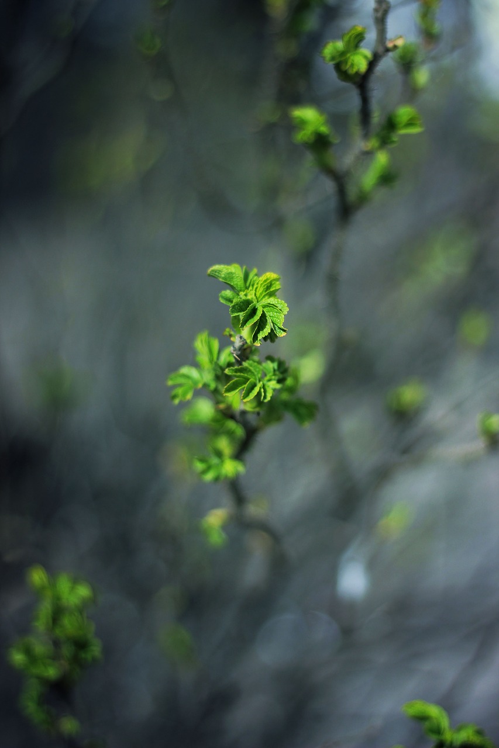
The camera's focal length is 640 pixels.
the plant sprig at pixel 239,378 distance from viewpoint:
6.7 in
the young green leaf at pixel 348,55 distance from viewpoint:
7.5 in
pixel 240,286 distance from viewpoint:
6.6 in
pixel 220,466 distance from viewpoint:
7.9 in
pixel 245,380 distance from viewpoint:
6.7 in
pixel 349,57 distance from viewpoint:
7.5 in
